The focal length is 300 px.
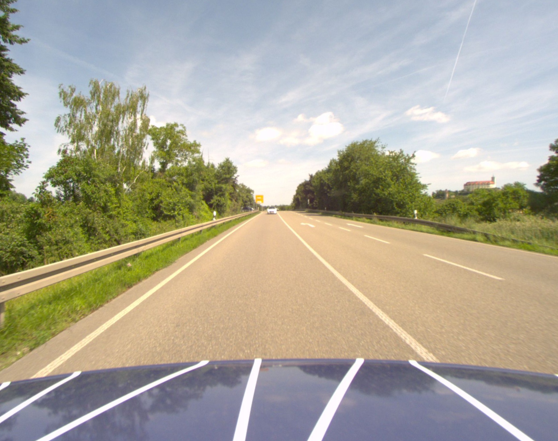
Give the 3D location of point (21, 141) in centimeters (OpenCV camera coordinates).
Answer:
(-1043, -318, 1130)

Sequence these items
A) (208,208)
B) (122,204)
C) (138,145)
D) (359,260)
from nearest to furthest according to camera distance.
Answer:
(359,260) < (122,204) < (138,145) < (208,208)

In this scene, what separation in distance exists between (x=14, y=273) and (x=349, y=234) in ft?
47.5

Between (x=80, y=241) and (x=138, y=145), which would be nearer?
(x=80, y=241)

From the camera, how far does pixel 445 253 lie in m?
10.5

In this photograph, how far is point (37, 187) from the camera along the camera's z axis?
958 cm

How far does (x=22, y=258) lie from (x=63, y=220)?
2.22 m

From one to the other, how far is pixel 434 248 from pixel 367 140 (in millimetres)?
38548

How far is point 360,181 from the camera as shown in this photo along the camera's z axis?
130 feet

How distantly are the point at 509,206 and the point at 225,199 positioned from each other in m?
32.1

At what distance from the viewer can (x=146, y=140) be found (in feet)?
67.9

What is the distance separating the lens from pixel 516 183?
34.0 meters

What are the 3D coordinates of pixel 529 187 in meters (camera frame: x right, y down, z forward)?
(26.32, -3.53, 33.88)

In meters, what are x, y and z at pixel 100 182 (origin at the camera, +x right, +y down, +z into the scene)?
(-7.60, -1.61, 12.22)

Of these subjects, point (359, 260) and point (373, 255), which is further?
point (373, 255)

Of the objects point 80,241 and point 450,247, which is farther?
point 450,247

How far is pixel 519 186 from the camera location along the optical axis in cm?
3401

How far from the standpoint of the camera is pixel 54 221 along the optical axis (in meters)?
10.7

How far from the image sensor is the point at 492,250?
11549 mm

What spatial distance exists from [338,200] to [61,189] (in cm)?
4938

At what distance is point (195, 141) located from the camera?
35.4 meters

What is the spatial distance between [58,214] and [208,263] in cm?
594

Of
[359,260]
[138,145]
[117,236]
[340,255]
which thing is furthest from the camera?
[138,145]
